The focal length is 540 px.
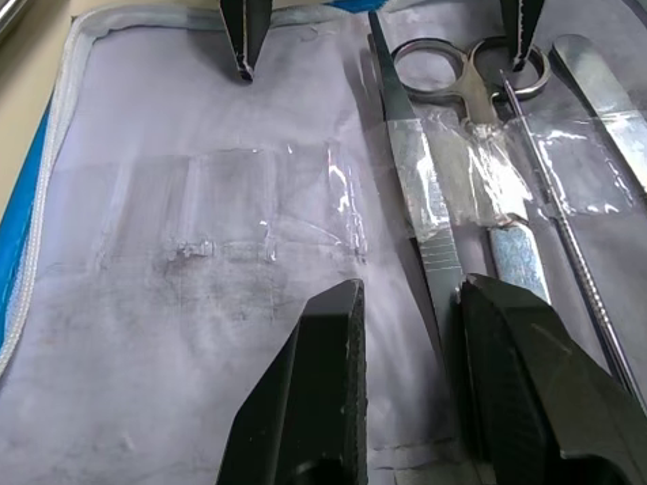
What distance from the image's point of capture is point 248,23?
0.483ft

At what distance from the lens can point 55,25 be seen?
0.650ft

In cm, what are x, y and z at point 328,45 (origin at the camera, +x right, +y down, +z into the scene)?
(0.2, -5.8, 15.7)

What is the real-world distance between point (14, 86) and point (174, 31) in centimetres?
5.8

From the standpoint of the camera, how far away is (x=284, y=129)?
0.452ft

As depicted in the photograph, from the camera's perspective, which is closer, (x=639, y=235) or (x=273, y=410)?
(x=273, y=410)

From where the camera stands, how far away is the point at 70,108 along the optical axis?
14.9 centimetres

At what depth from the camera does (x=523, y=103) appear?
13.3 centimetres

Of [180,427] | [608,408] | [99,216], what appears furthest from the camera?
[99,216]

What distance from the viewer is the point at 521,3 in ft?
0.436

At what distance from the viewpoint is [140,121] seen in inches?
5.71

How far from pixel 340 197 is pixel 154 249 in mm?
42

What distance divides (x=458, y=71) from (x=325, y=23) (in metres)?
0.045

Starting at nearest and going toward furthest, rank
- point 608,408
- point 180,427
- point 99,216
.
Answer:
1. point 608,408
2. point 180,427
3. point 99,216

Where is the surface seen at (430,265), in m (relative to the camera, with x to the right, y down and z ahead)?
(0.022, 0.005, 0.108)

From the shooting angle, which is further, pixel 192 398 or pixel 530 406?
pixel 192 398

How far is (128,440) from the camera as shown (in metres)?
0.096

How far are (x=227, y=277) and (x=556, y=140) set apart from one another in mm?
83

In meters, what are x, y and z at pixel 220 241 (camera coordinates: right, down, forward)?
(-0.021, 0.000, 0.115)

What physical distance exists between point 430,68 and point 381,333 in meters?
0.081

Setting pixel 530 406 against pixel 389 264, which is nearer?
pixel 530 406

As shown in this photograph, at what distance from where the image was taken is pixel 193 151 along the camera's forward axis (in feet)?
0.445

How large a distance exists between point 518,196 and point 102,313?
91mm
